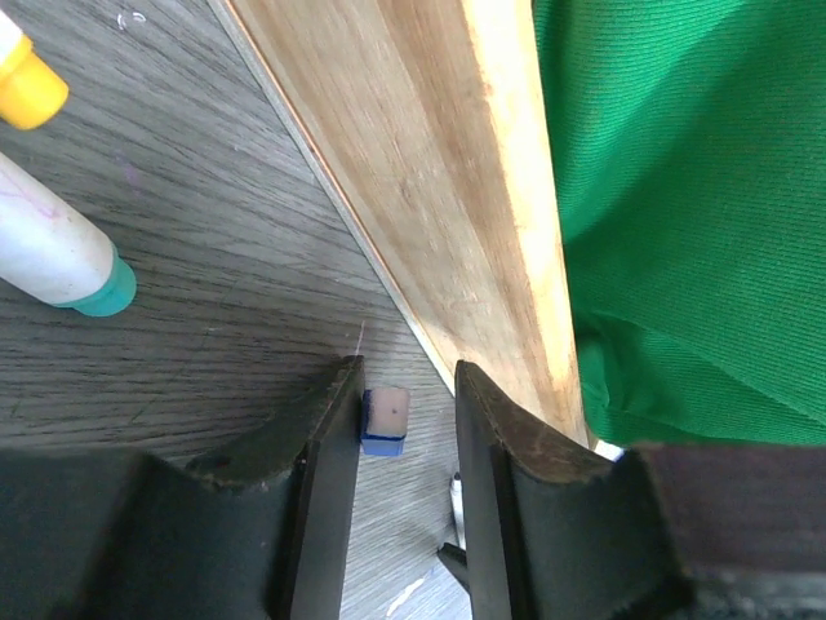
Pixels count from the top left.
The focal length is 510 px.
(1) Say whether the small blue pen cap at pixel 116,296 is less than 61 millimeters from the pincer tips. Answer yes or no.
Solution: No.
